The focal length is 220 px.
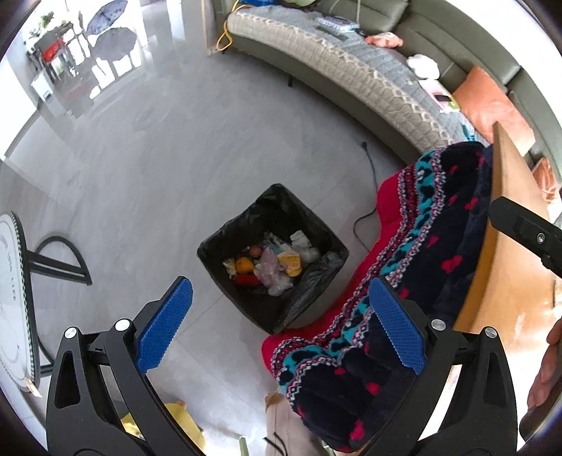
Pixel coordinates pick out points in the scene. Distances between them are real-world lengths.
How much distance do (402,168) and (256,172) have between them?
786mm

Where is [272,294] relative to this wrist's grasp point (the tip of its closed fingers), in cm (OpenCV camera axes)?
(-3.6, 20.7, 59.7)

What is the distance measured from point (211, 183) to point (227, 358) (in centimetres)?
70.7

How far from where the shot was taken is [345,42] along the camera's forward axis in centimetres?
72.2

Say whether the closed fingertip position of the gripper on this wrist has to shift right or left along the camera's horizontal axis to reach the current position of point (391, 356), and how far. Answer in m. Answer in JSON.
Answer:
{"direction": "right", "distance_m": 0.167}

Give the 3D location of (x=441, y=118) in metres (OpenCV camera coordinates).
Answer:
(0.651, -0.434, 0.633)

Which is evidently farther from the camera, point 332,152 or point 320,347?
point 332,152

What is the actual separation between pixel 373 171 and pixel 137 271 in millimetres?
1182

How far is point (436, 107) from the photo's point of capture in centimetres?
65.1

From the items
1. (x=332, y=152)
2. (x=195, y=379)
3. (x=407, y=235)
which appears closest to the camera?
(x=407, y=235)

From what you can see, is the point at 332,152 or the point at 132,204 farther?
the point at 332,152

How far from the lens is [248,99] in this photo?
106.8 cm

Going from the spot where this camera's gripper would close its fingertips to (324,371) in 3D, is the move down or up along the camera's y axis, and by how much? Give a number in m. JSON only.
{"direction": "down", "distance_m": 0.221}

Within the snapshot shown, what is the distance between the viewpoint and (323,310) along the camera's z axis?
76.7cm

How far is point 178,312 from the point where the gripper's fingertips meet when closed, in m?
0.064

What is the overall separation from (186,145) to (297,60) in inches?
27.23

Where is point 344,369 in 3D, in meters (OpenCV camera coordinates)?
(0.111, 0.260, 0.315)

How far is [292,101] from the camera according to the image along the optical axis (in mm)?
1094

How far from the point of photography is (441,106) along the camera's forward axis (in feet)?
2.139

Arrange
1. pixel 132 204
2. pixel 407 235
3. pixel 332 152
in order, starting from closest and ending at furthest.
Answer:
pixel 407 235 < pixel 132 204 < pixel 332 152

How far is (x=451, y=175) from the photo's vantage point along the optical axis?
1.504 ft

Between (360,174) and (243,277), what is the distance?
0.716 metres

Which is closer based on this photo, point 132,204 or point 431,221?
point 431,221

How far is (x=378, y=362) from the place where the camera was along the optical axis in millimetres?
272

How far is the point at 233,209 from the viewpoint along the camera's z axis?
85.7 cm

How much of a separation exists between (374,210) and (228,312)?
0.754 m

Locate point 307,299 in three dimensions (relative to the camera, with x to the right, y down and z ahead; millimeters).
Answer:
(69, 205, 568)
